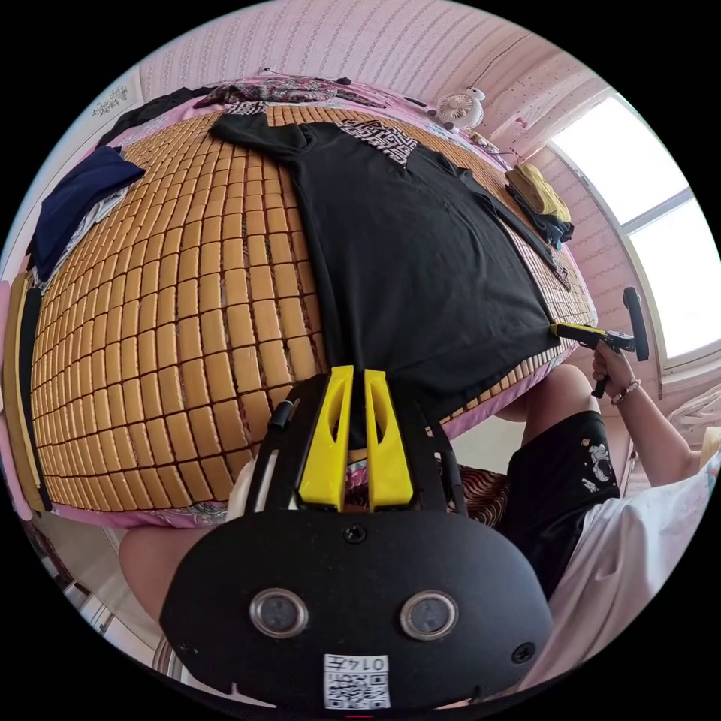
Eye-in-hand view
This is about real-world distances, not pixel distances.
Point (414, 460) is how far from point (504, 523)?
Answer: Looks like 31.2 cm.
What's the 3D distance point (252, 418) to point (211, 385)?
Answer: About 4.1 cm.
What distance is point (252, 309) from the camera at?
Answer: Somewhere near 15.8 cm.
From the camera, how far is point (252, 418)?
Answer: The depth is 14.3 cm.
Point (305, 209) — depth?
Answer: It's roughly 18.8 cm from the lens.
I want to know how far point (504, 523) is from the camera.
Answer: 21.9 cm.
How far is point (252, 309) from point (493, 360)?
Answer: About 26.8 cm, straight-line.
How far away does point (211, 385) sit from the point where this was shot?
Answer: Roughly 13.5 cm.
